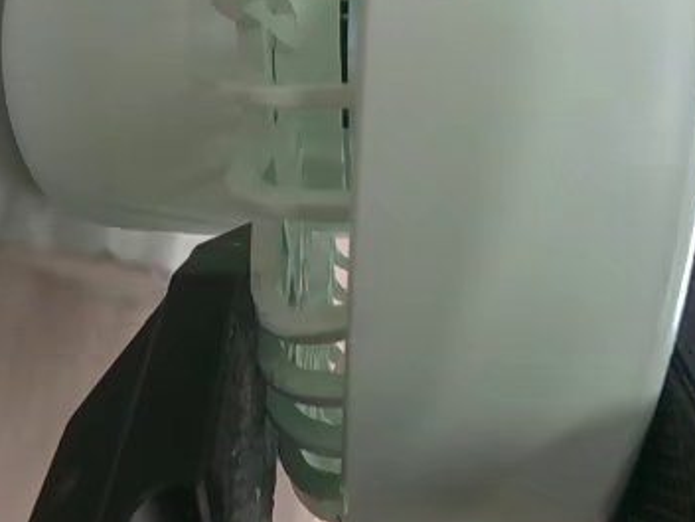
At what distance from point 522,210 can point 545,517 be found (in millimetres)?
29

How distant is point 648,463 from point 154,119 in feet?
0.21

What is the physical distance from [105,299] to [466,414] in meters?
0.09

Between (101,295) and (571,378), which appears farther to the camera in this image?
(101,295)

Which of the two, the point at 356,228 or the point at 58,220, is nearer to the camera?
the point at 356,228

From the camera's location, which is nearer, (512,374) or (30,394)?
(512,374)

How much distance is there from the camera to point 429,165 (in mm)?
55

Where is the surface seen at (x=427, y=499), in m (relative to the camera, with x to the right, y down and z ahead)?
(0.007, 0.020, 0.067)

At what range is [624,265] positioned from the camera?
0.183 ft

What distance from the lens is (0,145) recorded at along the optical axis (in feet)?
0.34

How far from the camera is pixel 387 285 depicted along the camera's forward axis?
5.7cm

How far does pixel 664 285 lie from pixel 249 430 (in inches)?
1.44

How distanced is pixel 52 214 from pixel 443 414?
0.08 metres

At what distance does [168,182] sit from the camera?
9.8cm

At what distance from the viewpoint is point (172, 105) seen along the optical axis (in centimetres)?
9.2

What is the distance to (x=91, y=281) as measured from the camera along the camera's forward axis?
0.13 meters

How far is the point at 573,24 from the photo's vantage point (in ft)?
0.17

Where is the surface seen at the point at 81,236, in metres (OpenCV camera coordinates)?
(-0.042, -0.004, 0.124)

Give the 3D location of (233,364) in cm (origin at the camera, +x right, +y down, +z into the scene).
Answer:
(-0.9, 0.8, 6.5)

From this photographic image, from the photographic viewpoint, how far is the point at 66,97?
0.10 meters
